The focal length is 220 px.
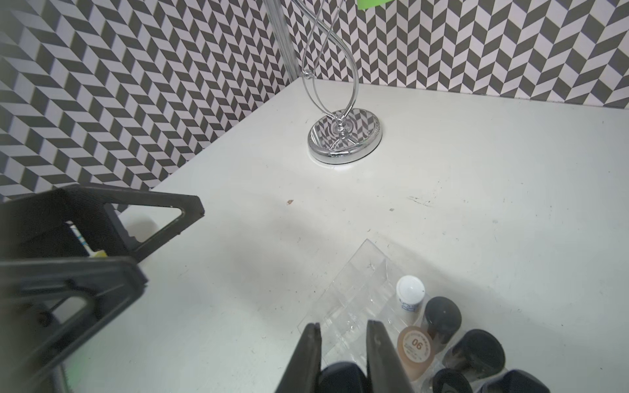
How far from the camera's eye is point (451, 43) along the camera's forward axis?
42.5cm

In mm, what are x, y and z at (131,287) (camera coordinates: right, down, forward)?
(-80, 30, 87)

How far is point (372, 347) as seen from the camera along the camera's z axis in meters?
0.07

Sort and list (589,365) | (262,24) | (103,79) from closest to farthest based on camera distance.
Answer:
1. (589,365)
2. (103,79)
3. (262,24)

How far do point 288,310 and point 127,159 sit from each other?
0.48 meters

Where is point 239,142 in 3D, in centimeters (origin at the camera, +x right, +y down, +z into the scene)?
(-22.1, -14.1, 52.0)

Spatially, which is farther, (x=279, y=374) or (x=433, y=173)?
(x=433, y=173)

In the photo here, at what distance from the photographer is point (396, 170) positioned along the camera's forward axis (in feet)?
1.21

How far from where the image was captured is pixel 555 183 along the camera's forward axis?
29.4 centimetres

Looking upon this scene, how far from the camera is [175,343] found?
0.26m

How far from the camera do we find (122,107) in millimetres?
429

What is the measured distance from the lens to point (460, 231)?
279 mm

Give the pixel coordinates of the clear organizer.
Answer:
[354,288]

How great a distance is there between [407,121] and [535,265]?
308 millimetres

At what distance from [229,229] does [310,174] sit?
16.5cm

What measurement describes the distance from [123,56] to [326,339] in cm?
58.0

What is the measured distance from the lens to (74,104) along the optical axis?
382mm

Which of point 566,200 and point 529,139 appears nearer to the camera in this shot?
point 566,200
